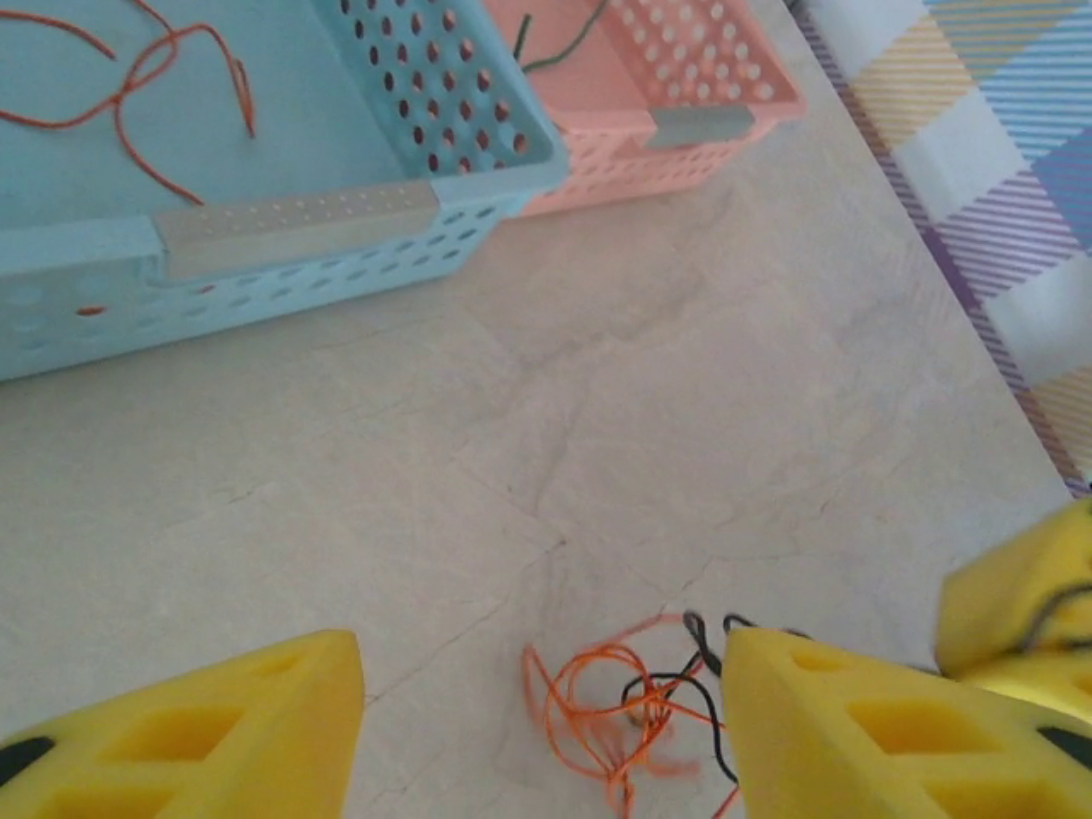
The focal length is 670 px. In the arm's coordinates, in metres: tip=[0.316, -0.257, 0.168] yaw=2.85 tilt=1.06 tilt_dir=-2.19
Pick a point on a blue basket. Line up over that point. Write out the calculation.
Blue basket: pixel (406, 137)
Where the gripper would land: (296, 734)
Offset right in the picture ~ 0.000 m
Offset up in the picture ~ 0.239 m
Picture right, in the arm's axes = (cos(yaw), sin(yaw)) = (cos(2.85), sin(2.85)) = (-0.958, 0.287)
Picture up, in the arm's axes = (-sin(yaw), cos(yaw)) = (-0.287, -0.958)
Move = offset right * picture right + offset up * picture up = 0.000 * (-0.958, 0.287) + 0.239 * (-0.287, -0.958) = (-0.069, -0.229) m
Target = tip + move = (0.316, -0.257) + (-0.069, -0.229) = (0.247, -0.486) m
Distance to move = sqrt((-0.069)**2 + (-0.229)**2) = 0.239 m
Lined up before moving (within 0.02 m)? 0.239 >= 0.02, so no
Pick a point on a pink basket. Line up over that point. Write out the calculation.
Pink basket: pixel (673, 84)
Where the gripper would land: (296, 734)
Offset right in the picture ~ 0.159 m
Offset up in the picture ~ 0.375 m
Picture right, in the arm's axes = (cos(yaw), sin(yaw)) = (cos(2.85), sin(2.85)) = (-0.958, 0.287)
Picture up, in the arm's axes = (-sin(yaw), cos(yaw)) = (-0.287, -0.958)
Move = offset right * picture right + offset up * picture up = 0.159 * (-0.958, 0.287) + 0.375 * (-0.287, -0.958) = (-0.260, -0.314) m
Target = tip + move = (0.316, -0.257) + (-0.260, -0.314) = (0.056, -0.571) m
Distance to move = sqrt((-0.260)**2 + (-0.314)**2) = 0.408 m
Lined up before moving (within 0.02 m)? 0.408 >= 0.02, so no
